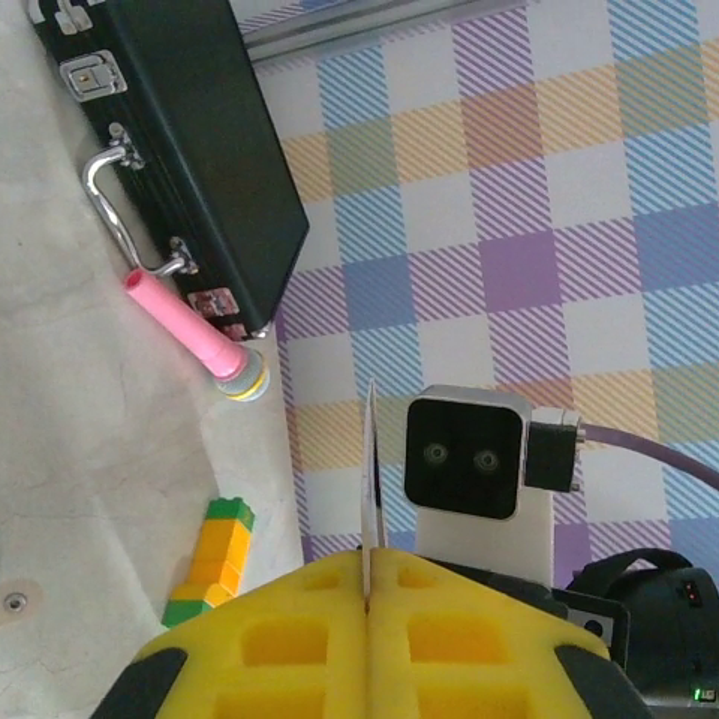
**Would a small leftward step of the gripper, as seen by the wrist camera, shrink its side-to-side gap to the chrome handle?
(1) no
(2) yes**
(2)

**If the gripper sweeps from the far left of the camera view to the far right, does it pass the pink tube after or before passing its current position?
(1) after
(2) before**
(2)

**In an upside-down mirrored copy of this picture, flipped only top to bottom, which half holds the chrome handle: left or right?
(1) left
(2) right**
(1)

